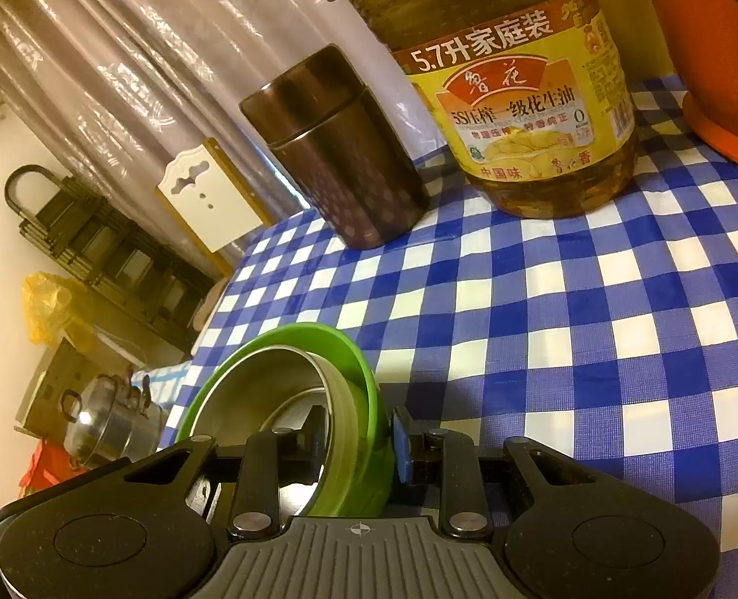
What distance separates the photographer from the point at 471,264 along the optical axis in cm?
27.9

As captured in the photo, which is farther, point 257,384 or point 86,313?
point 86,313

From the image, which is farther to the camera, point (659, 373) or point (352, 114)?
point (352, 114)

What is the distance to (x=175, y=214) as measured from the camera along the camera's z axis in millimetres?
1282

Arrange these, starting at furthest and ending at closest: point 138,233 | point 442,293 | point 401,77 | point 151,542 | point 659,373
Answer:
point 138,233 > point 401,77 > point 442,293 > point 659,373 > point 151,542

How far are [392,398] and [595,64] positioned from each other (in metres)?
0.260

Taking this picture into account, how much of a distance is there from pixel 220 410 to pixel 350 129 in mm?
244

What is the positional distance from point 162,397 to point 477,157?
112.7cm

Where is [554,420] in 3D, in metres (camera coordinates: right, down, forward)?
(0.098, 0.062, 0.168)

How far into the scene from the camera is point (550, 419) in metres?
0.170

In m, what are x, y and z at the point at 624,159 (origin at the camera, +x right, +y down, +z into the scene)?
(0.187, -0.107, 0.210)

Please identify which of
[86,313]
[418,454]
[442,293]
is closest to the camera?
[418,454]

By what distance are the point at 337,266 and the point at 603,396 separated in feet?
0.921

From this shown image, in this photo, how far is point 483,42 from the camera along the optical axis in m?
0.166

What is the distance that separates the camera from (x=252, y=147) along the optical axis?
4.351 ft

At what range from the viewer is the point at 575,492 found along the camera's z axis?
2.30 inches

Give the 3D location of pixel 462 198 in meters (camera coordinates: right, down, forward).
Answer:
(0.091, -0.100, 0.345)

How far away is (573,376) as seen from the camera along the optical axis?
0.177m

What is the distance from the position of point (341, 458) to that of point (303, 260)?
331 mm

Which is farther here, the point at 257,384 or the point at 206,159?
the point at 206,159

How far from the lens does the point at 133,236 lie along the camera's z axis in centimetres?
180.3

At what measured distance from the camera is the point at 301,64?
10.09 inches

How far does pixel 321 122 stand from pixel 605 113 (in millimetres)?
221
